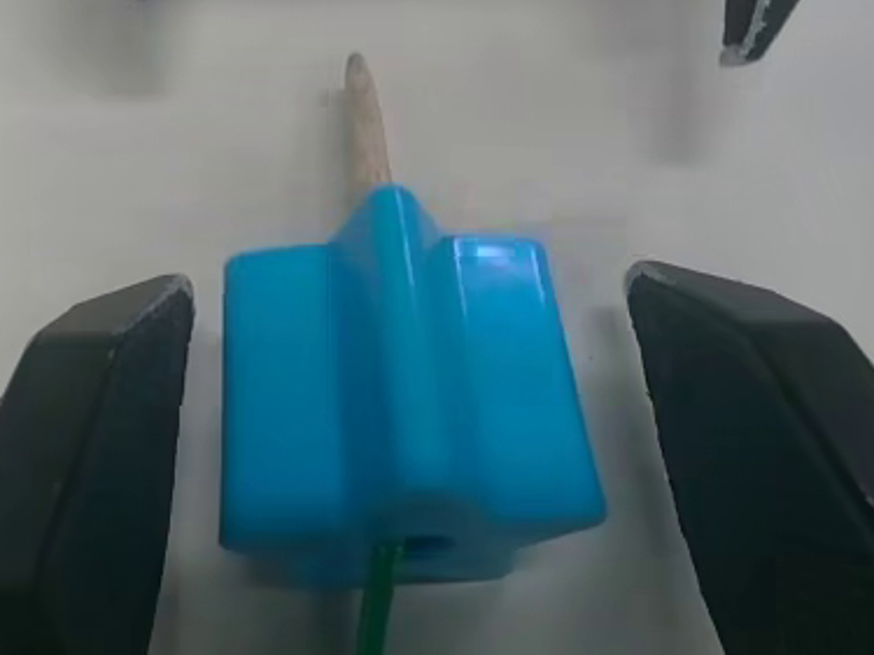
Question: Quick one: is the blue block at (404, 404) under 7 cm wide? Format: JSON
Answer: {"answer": true}

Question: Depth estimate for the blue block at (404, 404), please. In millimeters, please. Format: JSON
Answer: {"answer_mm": 77}

